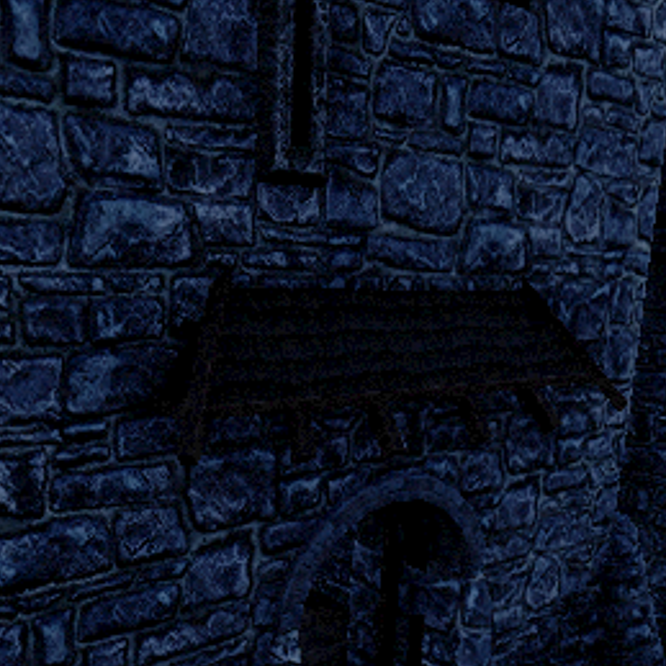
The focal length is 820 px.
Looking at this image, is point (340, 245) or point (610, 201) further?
point (610, 201)

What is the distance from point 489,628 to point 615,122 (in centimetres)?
660

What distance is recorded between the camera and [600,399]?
1199 cm

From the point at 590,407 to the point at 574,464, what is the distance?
2.63 ft

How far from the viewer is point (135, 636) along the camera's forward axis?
728cm

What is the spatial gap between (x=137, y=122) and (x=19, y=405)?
2.53m

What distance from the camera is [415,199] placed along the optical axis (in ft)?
30.6

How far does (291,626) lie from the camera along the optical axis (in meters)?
8.46

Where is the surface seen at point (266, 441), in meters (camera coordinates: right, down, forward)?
(-0.68, 1.12, 8.19)

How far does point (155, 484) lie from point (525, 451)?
18.0 ft

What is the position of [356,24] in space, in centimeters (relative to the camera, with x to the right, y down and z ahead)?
(16, -280, 862)

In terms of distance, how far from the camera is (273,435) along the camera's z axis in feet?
27.1

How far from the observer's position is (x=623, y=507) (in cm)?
1726

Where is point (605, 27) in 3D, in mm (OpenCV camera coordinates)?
(3151, -3459, 11199)

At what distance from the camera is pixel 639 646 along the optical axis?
12.6 m

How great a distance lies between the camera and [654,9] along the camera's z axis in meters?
11.8

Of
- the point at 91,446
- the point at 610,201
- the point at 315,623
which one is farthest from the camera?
the point at 315,623

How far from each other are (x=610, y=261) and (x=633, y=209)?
77cm

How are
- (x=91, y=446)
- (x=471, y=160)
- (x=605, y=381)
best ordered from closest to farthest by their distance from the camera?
(x=91, y=446)
(x=471, y=160)
(x=605, y=381)

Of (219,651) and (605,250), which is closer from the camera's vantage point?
(219,651)

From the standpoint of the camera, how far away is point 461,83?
9641 millimetres

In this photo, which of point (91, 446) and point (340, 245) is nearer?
point (91, 446)

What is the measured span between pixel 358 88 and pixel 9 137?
3605 mm
